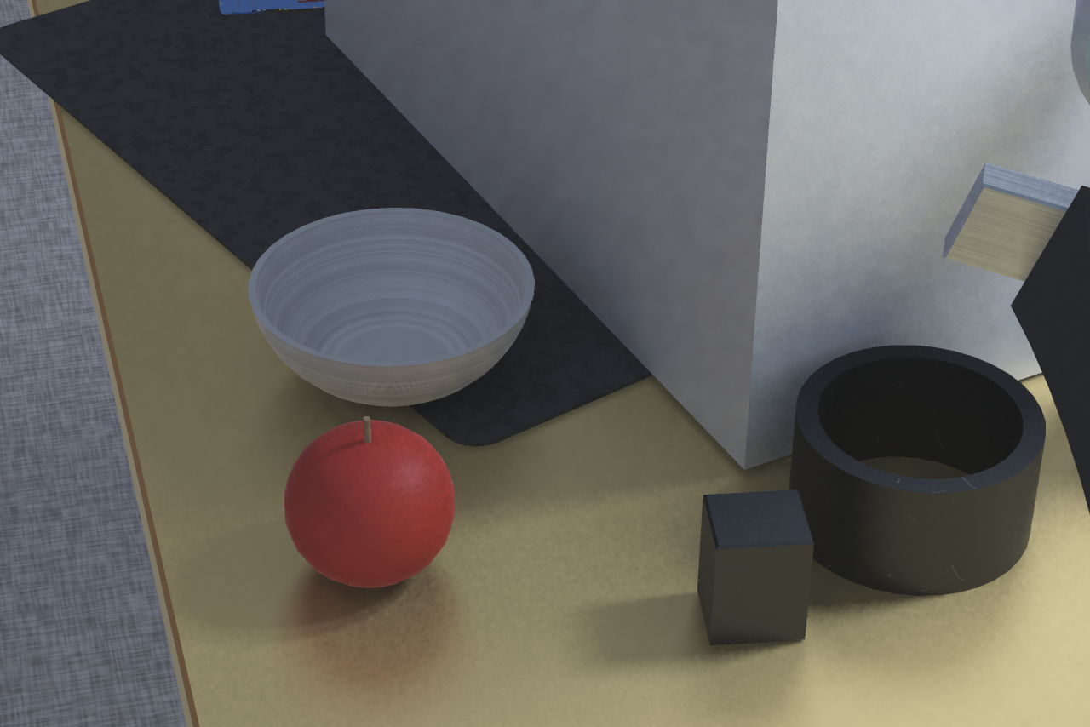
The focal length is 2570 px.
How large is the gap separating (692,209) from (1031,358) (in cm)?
16.8

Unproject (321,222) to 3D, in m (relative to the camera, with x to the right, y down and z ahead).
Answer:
(-0.093, -0.059, 1.069)

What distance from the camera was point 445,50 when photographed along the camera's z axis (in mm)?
1158

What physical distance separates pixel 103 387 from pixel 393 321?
1.351 meters

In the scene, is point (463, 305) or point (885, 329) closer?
point (885, 329)

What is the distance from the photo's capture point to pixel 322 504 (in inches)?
35.96

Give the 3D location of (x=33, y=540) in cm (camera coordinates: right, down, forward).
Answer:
(-43.7, 15.2, 219.9)

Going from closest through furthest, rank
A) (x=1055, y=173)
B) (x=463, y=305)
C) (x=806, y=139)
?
(x=806, y=139), (x=1055, y=173), (x=463, y=305)

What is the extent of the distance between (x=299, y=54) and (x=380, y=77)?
0.184 feet

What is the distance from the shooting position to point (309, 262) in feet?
3.506

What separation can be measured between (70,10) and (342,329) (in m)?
0.329

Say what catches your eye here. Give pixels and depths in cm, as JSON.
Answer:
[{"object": "block", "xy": [754, 567], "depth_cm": 90.2}, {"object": "bowl", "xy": [392, 303], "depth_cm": 108.0}]

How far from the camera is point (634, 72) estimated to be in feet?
3.270

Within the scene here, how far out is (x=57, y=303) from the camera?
2.494m

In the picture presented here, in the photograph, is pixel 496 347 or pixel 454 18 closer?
pixel 496 347

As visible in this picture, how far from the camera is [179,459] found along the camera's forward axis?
100.8 centimetres

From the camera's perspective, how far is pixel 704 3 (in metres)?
0.932

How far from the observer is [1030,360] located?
105.2 cm
